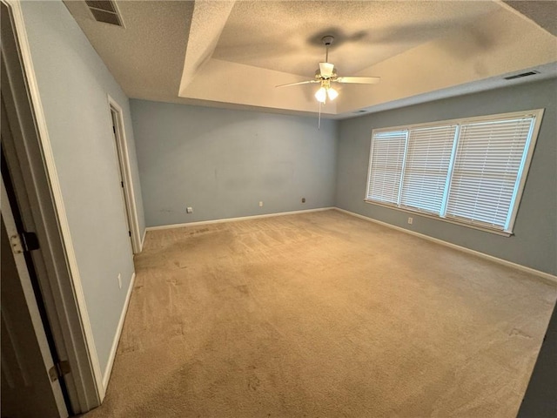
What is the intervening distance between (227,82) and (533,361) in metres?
4.67

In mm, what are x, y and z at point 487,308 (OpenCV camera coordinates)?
(2079, 990, 2205)

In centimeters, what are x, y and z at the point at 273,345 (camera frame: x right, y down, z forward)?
(-4, 107, 175)

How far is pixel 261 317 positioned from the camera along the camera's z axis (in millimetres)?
2053

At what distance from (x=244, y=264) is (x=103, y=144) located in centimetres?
203

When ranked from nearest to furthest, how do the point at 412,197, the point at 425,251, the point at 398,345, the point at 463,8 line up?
the point at 398,345 < the point at 463,8 < the point at 425,251 < the point at 412,197

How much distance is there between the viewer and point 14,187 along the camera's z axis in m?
0.97

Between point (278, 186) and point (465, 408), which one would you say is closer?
point (465, 408)

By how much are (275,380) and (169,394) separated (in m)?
0.66

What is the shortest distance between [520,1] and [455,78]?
1717mm

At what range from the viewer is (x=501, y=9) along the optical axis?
2.25 m

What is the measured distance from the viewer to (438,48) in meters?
2.94

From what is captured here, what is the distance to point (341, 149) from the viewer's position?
5789 millimetres

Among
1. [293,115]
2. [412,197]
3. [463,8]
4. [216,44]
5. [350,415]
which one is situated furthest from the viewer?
[293,115]

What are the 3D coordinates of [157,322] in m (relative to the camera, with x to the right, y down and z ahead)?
(-1.08, 1.01, 1.97)

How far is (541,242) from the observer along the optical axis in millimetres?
2787

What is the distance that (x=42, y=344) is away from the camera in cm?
111

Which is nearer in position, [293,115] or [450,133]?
[450,133]

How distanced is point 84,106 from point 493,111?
4.67 meters

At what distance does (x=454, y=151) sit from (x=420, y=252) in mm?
1702

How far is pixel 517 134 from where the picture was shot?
290 cm

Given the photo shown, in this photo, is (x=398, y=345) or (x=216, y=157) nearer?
(x=398, y=345)

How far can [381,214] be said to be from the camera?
4.86 metres
